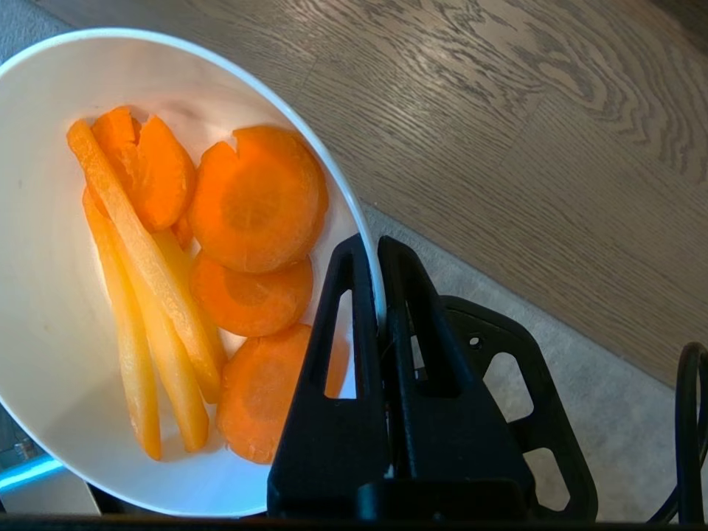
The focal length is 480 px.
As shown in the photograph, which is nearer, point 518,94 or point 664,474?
point 518,94

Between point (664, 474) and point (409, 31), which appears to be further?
point (664, 474)

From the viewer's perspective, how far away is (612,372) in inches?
29.32

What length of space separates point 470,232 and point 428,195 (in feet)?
0.275

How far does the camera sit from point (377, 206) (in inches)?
27.57

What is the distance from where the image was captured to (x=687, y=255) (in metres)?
0.700

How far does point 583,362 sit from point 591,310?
8.5cm

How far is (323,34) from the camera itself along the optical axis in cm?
65.7

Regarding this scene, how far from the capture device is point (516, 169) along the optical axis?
2.233 ft

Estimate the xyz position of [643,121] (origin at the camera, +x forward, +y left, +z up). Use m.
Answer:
(0.661, -0.397, 0.198)

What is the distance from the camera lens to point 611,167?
67.6 cm

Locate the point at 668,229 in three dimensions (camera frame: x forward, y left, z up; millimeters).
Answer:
(693, -452, 51)

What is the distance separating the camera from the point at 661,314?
2.367 ft

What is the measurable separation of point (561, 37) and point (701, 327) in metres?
0.476

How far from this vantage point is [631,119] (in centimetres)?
66.1

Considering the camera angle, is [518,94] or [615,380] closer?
[518,94]

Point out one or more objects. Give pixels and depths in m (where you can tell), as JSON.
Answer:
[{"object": "dish", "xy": [17, 296]}, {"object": "wooden floor", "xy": [563, 147], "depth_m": 0.672}, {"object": "scraps", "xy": [186, 288]}]

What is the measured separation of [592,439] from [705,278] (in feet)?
0.983
